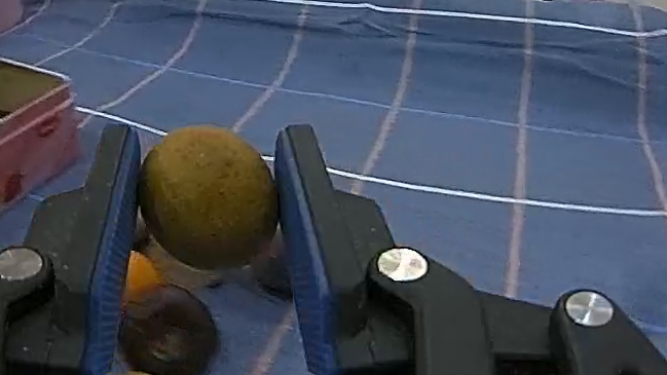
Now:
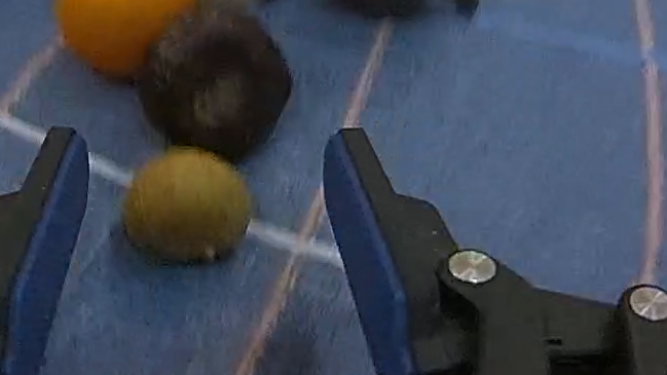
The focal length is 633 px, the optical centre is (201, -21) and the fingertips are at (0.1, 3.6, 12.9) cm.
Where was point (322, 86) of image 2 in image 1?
[243, 342]
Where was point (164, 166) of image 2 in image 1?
out of view
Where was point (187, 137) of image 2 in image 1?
[145, 367]
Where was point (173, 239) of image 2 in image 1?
out of view
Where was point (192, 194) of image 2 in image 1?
out of view
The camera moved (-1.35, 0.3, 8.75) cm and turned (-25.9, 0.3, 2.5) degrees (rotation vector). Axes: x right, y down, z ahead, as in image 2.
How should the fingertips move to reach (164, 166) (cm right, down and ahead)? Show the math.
In image 1: out of view, so can't triangulate
Depth by eye: about 13.1 cm
Right of the camera = (x - centre x) * depth / focal length = (164 - 201) * 13.1 / 633 = -0.8 cm
Down from the camera = (y - centre y) * depth / focal length = (166 - (-21)) * 13.1 / 633 = 3.9 cm
Offset = (right, down, depth) - fingertips = (-0.8, 3.9, 13.1) - (0.1, 3.6, 12.9) = (-0.9, 0.3, 0.2) cm
Between the fingers? yes
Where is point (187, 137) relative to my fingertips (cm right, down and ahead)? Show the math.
In image 1: (145, 367)
Lens distortion: too large to triangulate
Depth by eye: about 14.5 cm
Right of the camera = (x - centre x) * depth / focal length = (187 - 201) * 14.5 / 633 = -0.3 cm
Down from the camera = (y - centre y) * depth / focal length = (137 - (-21)) * 14.5 / 633 = 3.6 cm
Offset = (right, down, depth) - fingertips = (-0.3, 3.6, 14.5) - (0.1, 3.6, 12.9) = (-0.4, 0.0, 1.6) cm
Between the fingers? no
